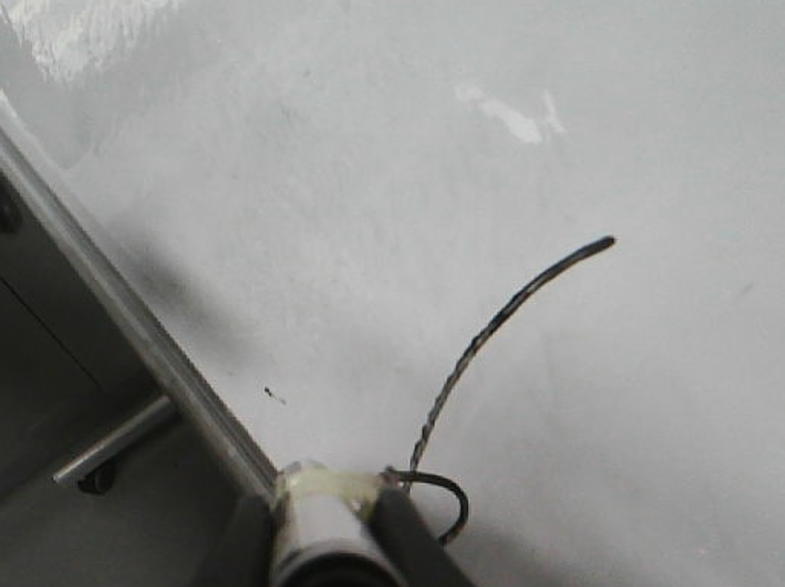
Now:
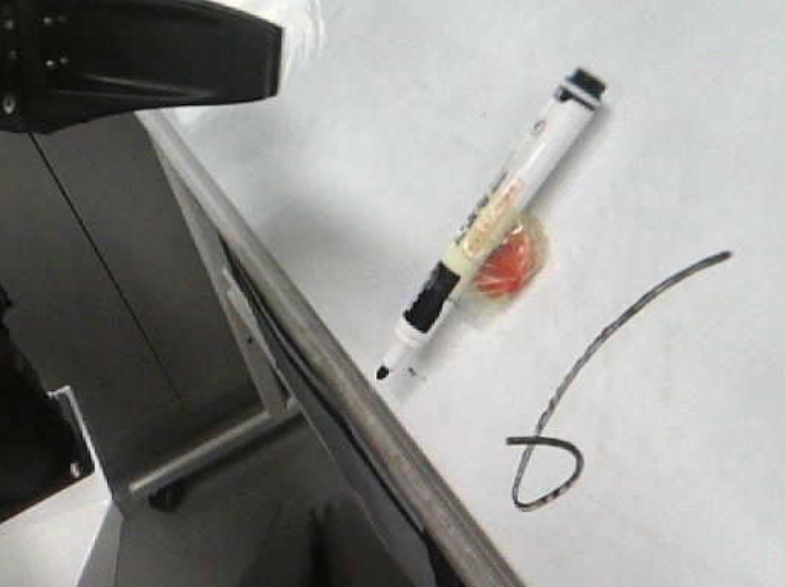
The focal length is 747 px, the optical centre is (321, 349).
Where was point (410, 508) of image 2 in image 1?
hidden
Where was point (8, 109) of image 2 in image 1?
moved
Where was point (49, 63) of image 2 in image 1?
moved
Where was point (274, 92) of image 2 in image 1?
moved
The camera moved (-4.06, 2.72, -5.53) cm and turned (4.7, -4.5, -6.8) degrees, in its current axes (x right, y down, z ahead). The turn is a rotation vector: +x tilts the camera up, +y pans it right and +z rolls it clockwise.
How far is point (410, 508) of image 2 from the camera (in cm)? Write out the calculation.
Same point in image 1: hidden, so can't triangulate
Estimated depth ≈ 31.7 cm
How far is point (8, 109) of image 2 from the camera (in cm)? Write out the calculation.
Same point in image 1: it moved, so can't triangulate
Estimated depth ≈ 23.4 cm
